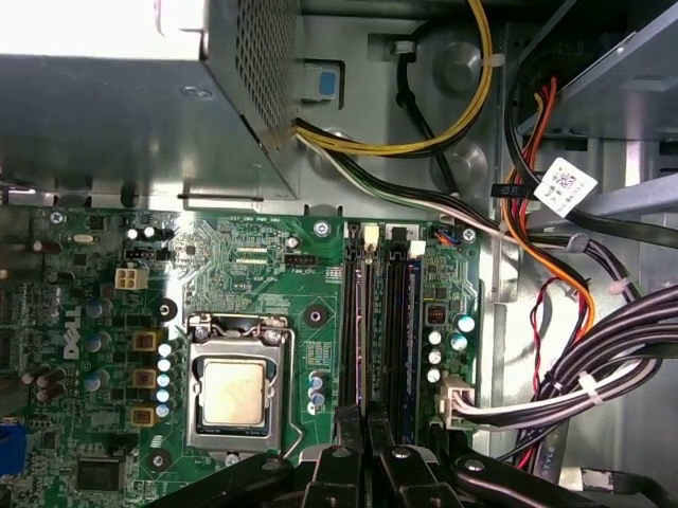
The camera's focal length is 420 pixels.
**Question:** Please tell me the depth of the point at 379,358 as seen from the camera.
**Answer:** approx. 7.7 inches

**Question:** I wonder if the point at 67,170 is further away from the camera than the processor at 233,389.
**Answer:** no

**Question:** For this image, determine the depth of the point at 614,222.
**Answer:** approx. 5.2 inches

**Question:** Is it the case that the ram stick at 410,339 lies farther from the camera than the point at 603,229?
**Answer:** yes

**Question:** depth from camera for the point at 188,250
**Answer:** approx. 8.2 inches

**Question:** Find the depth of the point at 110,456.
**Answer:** approx. 8.1 inches

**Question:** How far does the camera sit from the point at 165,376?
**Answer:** approx. 7.9 inches

